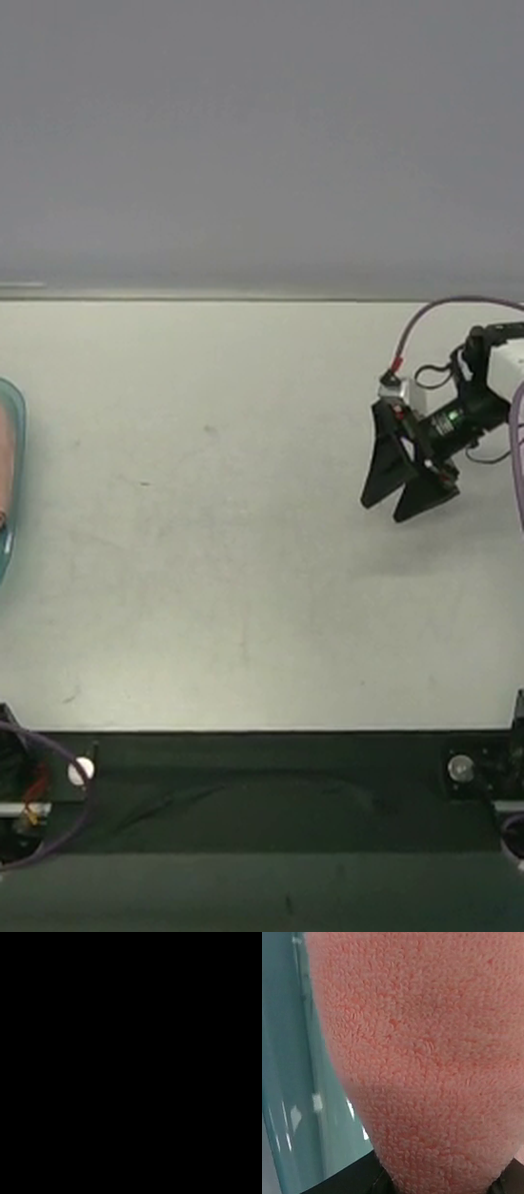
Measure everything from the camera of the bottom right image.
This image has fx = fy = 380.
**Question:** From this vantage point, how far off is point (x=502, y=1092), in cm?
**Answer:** Around 8 cm.

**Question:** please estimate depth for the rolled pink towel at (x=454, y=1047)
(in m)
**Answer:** Estimated at 0.08 m.

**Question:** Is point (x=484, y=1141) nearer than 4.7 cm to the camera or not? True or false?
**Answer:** false

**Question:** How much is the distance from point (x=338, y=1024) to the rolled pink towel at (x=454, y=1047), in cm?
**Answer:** 3 cm

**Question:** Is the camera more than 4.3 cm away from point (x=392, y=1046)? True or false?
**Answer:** true

